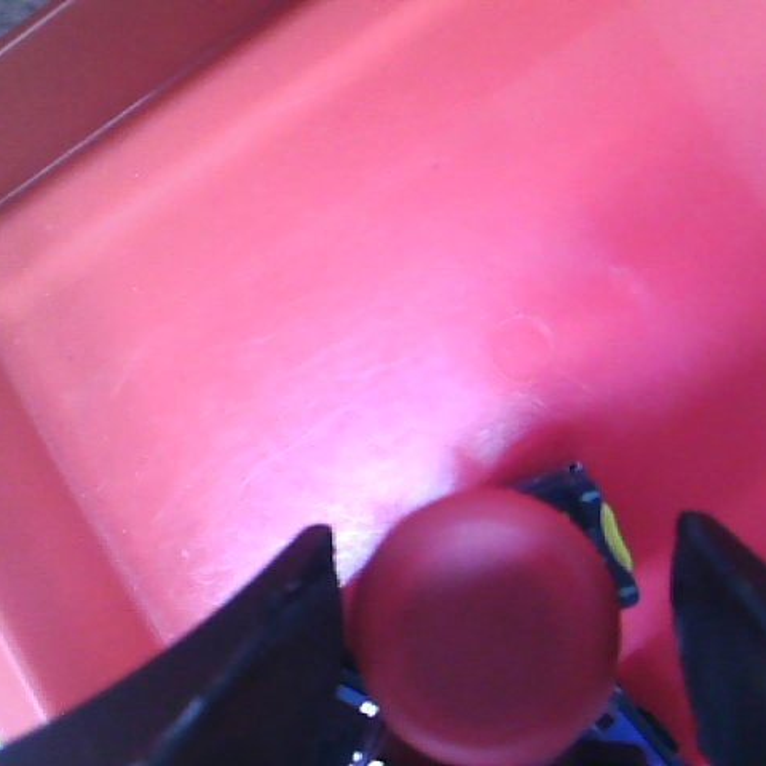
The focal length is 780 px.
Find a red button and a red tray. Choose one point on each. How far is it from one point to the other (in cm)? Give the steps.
Red button: at (484, 621), depth ≈ 10.5 cm
Red tray: at (315, 286), depth ≈ 19.3 cm
Gap in the image plane ≈ 6.9 cm
Depth gap = 19.3 − 10.5 = 8.8 cm
Straight-line distance = √(gap in the image plane² + depth gap²) = √(6.9² + 8.8²) = 11.2 cm
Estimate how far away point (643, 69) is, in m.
0.19
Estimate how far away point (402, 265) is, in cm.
19.1
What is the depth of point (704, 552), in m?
0.10
